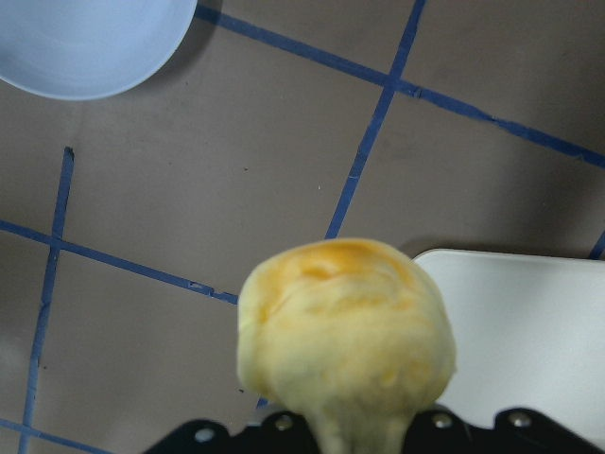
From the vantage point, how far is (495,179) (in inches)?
15.15

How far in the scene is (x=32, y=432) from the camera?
49.6cm

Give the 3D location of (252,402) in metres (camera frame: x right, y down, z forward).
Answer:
(-0.055, 0.188, 0.472)

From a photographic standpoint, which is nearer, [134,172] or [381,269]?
[381,269]

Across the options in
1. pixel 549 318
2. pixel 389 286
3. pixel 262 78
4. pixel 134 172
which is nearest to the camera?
pixel 389 286

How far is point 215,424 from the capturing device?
4.26 inches

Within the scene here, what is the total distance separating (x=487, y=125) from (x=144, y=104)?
0.956ft

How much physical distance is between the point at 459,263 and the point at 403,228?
0.063 metres

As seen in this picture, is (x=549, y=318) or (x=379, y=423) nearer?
(x=379, y=423)

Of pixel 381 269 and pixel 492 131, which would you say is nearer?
pixel 381 269

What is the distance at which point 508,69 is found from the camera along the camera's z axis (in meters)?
0.355

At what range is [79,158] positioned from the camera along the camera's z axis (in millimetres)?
392

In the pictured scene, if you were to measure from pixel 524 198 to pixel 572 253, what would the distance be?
0.242 ft

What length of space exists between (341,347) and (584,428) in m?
0.483

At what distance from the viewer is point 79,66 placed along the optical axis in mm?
359

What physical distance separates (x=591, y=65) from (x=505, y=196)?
12.2 cm

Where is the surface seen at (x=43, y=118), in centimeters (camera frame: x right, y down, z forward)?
(-22.7, -9.5, 38.3)

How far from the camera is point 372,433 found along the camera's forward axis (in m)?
0.117

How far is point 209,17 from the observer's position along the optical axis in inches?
13.83

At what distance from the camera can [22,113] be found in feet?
1.253

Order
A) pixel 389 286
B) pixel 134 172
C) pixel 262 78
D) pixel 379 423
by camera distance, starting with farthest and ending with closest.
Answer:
pixel 134 172 → pixel 262 78 → pixel 389 286 → pixel 379 423

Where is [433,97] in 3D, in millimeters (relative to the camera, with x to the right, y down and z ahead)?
(107, -107, 364)

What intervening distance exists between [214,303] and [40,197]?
0.188 meters
